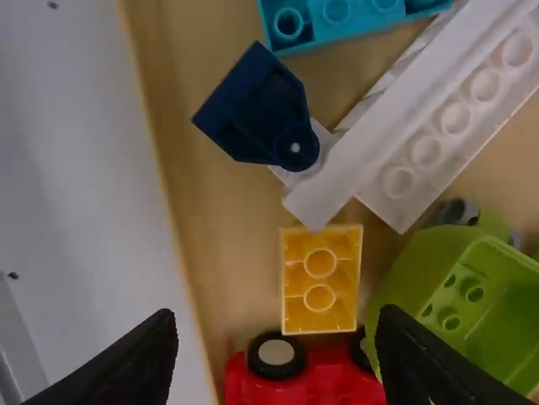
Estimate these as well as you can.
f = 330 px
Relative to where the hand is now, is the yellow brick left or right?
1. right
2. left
1
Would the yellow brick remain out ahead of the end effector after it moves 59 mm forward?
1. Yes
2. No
2
